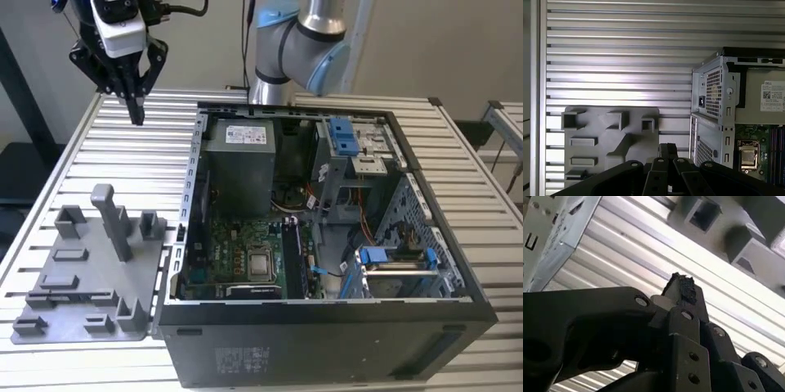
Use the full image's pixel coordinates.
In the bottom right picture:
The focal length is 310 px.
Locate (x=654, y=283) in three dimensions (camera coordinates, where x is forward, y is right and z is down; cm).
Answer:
(39.6, 0.1, -1.3)

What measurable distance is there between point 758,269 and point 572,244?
225 millimetres

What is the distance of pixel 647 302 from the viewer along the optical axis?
11.2 centimetres

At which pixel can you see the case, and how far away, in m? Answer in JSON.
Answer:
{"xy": [559, 197], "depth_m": 0.180}

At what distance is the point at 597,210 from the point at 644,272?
0.302 feet

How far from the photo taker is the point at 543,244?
19.6 centimetres

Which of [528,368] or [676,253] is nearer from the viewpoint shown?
[528,368]

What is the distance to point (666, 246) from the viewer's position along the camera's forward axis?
37.0 cm

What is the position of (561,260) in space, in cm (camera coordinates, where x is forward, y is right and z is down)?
(33.4, -9.8, -3.6)

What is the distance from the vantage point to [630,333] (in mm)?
103

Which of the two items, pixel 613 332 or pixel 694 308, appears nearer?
pixel 613 332

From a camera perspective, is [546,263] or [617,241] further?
[617,241]

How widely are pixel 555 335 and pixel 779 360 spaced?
438mm

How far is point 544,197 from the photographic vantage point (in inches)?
7.11

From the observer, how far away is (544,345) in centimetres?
7.3

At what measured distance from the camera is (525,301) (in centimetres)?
8.4

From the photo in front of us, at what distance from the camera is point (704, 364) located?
8.9 centimetres
